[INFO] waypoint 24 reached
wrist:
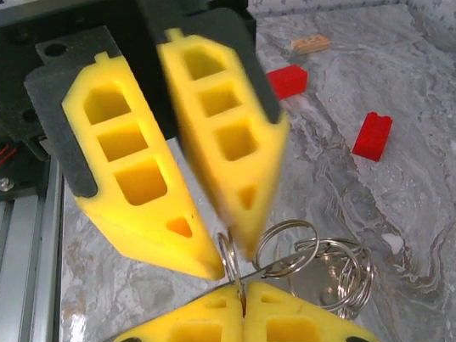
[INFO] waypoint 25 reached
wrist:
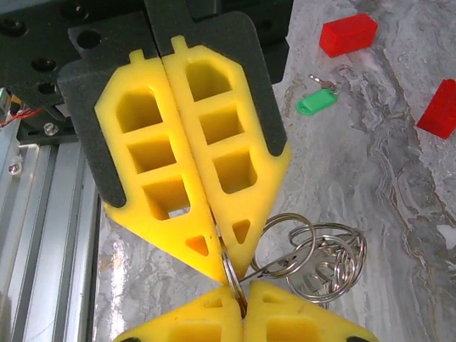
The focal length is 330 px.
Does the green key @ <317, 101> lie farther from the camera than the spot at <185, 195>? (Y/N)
Y
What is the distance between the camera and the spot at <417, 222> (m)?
0.276
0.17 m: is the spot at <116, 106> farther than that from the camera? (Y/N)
N
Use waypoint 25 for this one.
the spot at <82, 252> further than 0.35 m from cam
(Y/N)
N
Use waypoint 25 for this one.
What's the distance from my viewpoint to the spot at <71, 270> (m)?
0.267
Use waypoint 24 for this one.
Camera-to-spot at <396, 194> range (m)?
0.342
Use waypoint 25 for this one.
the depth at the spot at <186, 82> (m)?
0.086
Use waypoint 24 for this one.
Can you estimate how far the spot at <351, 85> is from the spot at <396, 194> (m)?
0.212
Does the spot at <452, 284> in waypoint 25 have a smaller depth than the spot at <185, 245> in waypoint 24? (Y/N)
N
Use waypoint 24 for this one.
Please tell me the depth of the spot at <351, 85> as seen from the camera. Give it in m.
0.490
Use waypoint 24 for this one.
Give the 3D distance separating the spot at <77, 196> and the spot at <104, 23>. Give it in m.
0.057
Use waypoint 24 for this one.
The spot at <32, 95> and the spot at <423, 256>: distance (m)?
0.321
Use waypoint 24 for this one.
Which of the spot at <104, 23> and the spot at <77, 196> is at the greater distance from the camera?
spot at <104, 23>
